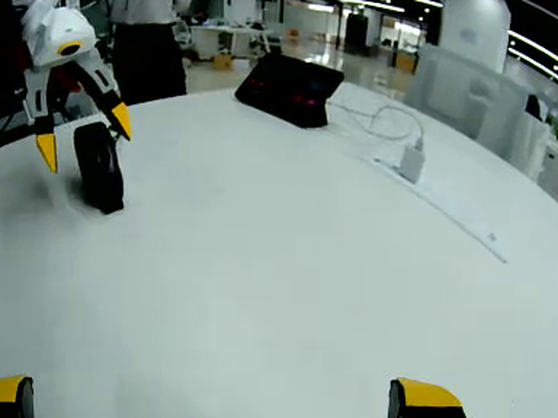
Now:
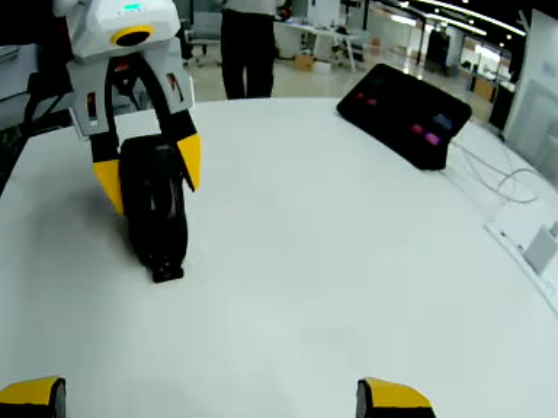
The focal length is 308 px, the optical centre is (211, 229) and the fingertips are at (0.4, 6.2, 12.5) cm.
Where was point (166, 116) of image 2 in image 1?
[100, 96]
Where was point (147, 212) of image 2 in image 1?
[93, 167]
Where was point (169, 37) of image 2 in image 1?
[90, 47]
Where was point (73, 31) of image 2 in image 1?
[33, 49]
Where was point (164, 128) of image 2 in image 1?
[100, 104]
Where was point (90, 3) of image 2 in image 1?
[44, 31]
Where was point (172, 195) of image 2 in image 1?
[110, 155]
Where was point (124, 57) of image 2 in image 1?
[62, 66]
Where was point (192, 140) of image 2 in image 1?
[121, 107]
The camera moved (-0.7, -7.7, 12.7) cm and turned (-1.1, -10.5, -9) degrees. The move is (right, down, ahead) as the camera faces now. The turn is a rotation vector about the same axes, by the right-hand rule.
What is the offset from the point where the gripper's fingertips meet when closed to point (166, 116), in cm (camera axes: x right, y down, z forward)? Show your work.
In image 1: (100, 96)
Lens distortion: too large to triangulate
Estimated depth ≈ 23.3 cm
Right of the camera ≈ -3.6 cm
Down from the camera ≈ -9.0 cm
From the fingertips = (right, down, depth) - fingertips = (-3.6, -9.0, 23.3) - (0.4, 6.2, 12.5) = (-4.0, -15.2, 10.8) cm
Would closing now pinch that exact spot? no
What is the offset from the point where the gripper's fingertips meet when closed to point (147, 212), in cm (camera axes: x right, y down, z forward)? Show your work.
In image 1: (93, 167)
Lens distortion: too large to triangulate
Estimated depth ≈ 21.5 cm
Right of the camera = (x - centre x) * depth / focal length = (147 - 211) * 21.5 / 308 = -4.5 cm
Down from the camera = (y - centre y) * depth / focal length = (212 - 229) * 21.5 / 308 = -1.2 cm
From the fingertips = (right, down, depth) - fingertips = (-4.5, -1.2, 21.5) - (0.4, 6.2, 12.5) = (-4.9, -7.4, 9.0) cm
Would closing now pinch that exact spot? no
